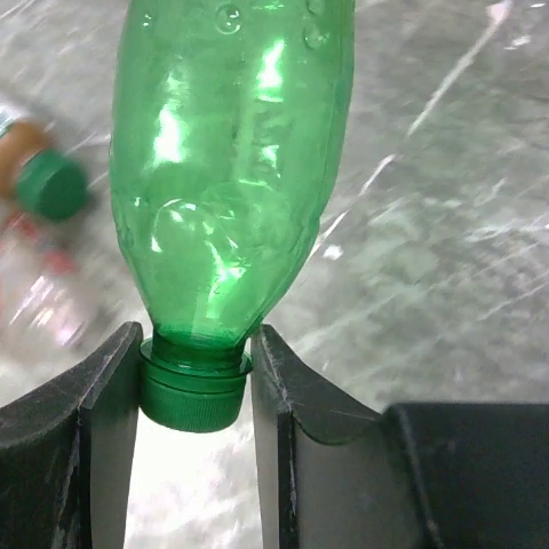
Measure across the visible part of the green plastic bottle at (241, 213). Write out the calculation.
Actual size ~ 5.1 cm
Opposite edges: (112, 205), (318, 219)
Apparent size = sqrt((318 - 112)**2 + (219 - 205)**2) = 206 px
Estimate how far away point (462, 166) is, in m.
0.259
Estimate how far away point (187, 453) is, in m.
0.267
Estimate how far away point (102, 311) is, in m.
0.295
